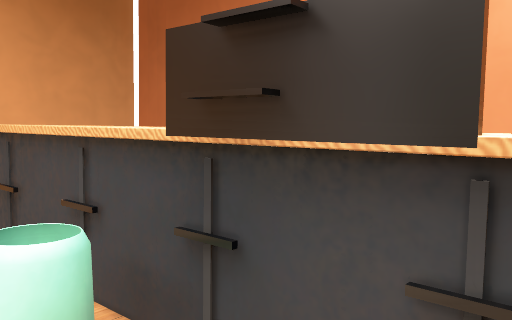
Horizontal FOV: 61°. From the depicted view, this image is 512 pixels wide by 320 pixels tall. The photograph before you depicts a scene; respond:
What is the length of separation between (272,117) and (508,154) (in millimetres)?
679

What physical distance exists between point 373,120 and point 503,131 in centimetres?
202.1

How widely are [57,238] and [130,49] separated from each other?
3.971 meters

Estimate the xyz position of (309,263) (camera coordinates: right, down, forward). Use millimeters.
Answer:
(173, 335, 1420)

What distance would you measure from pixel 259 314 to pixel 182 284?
418mm

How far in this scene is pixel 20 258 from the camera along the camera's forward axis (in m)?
1.324

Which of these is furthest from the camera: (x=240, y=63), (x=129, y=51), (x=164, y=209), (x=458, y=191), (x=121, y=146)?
(x=129, y=51)

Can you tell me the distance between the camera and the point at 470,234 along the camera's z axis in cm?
108.4

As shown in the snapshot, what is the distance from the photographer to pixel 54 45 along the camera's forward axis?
4528 mm

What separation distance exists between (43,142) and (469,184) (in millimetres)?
2337

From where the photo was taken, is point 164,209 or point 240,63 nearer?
point 240,63

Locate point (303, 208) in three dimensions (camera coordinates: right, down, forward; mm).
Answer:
(154, 157, 1424)

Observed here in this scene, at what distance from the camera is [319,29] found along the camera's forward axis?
4.212ft

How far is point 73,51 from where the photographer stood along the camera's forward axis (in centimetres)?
468.7

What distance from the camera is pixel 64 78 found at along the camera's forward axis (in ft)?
15.189

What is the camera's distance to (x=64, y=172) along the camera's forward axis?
2446 millimetres

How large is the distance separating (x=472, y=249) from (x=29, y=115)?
14.351ft

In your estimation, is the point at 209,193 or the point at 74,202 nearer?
the point at 209,193

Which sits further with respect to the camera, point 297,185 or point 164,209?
point 164,209

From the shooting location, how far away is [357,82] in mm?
1215

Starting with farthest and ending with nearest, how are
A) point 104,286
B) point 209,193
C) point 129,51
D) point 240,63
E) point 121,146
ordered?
1. point 129,51
2. point 104,286
3. point 121,146
4. point 209,193
5. point 240,63

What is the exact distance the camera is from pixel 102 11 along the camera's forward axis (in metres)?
4.914

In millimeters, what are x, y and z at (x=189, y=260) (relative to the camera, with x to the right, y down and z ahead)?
(-273, 412, 1800)
